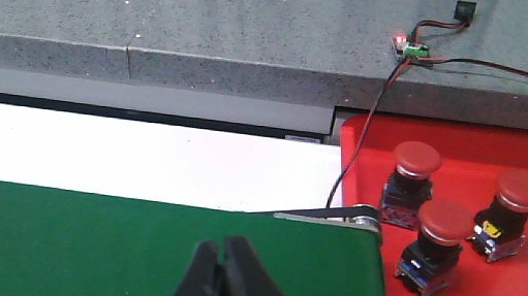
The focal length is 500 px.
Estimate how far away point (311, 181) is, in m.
0.510
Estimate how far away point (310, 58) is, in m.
0.511
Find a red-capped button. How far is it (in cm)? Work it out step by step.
Position in the image: (417, 158)
Opposite edges: (396, 159), (440, 159)
Span in pixels = 440 - 396 = 44 px
Actual span ~ 3.5 cm
Depth = focal length * actual span / span in pixels = 500 * 3.5 / 44 = 39.8 cm
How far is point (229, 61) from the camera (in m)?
0.505
